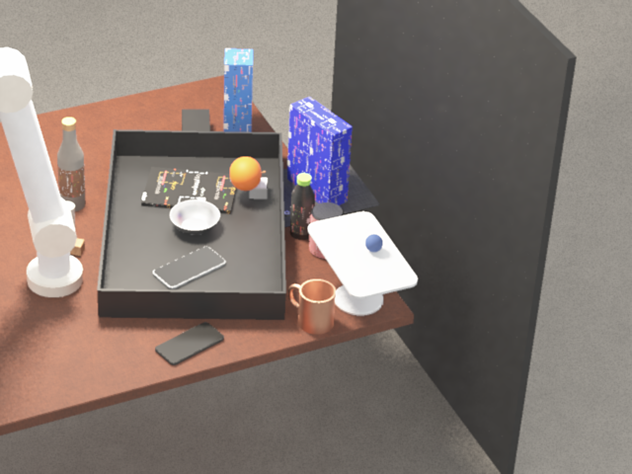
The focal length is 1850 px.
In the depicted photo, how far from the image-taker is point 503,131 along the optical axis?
4091mm

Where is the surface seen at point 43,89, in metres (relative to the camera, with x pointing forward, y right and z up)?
(5.759, -0.846, 0.459)

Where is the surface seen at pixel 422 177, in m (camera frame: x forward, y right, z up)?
(4.538, 0.260, 0.146)

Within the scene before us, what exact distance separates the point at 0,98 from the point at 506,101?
3.623 ft

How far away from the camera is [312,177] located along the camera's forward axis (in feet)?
14.10

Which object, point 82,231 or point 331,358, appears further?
point 331,358

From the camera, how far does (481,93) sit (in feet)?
13.60

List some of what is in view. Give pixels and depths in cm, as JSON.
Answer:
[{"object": "bottle", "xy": [71, 166], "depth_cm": 417.9}, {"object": "bowl", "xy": [195, 216], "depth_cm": 424.7}]

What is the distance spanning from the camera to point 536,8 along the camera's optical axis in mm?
6276

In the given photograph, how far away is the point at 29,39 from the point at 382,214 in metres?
1.70

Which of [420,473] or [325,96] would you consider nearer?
[420,473]

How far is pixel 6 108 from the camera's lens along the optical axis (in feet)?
12.12

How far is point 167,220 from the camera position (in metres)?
4.24

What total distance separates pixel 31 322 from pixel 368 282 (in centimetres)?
72.5

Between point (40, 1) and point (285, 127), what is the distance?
1.08m

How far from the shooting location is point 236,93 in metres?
4.43

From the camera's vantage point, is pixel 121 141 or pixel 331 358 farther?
pixel 331 358

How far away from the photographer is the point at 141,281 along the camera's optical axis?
13.327ft
